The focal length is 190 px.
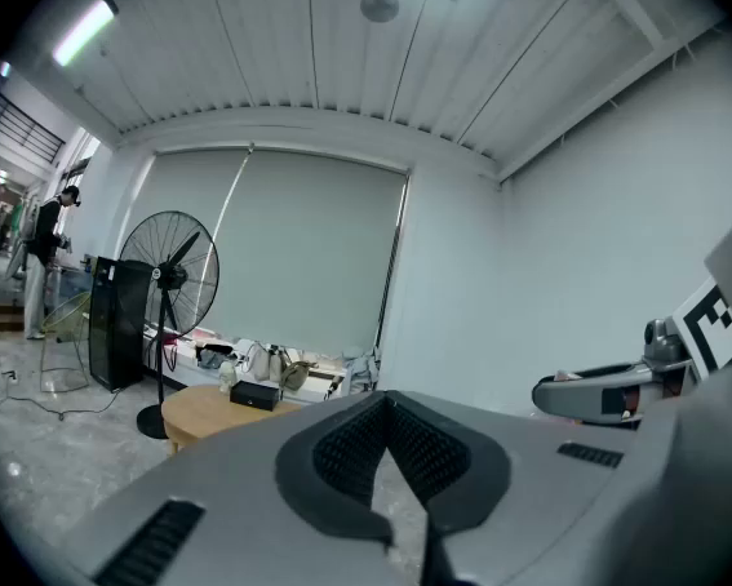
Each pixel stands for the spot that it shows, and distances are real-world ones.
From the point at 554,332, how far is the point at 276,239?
2.400 metres

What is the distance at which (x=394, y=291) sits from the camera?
1.551 m

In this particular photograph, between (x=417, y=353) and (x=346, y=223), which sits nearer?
(x=417, y=353)

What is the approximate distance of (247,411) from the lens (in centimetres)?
84.2

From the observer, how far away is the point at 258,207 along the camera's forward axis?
5.617ft

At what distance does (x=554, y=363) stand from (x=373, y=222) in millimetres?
1905

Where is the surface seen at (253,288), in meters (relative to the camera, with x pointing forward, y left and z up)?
(1.655, 1.014, 0.044)

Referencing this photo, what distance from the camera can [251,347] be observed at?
5.072ft

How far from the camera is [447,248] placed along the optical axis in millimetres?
1623

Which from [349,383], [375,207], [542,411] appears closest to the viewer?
[542,411]

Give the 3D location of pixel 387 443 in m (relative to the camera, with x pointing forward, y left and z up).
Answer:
(0.096, -0.011, -0.087)

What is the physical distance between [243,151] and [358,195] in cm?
144.1

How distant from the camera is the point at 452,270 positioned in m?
1.610

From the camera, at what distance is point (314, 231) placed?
1753mm

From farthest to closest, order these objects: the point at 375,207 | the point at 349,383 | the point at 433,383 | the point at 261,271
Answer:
the point at 375,207 > the point at 261,271 > the point at 433,383 > the point at 349,383

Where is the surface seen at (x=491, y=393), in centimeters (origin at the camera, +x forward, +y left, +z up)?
(146.8, -114.2, -93.0)

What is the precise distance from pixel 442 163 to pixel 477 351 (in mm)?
1901

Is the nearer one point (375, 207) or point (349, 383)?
point (349, 383)

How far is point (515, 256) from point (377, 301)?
1.387 metres

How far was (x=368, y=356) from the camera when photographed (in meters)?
1.496

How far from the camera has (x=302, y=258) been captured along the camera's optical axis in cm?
172.5

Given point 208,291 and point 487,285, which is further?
point 487,285

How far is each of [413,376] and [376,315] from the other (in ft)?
2.059
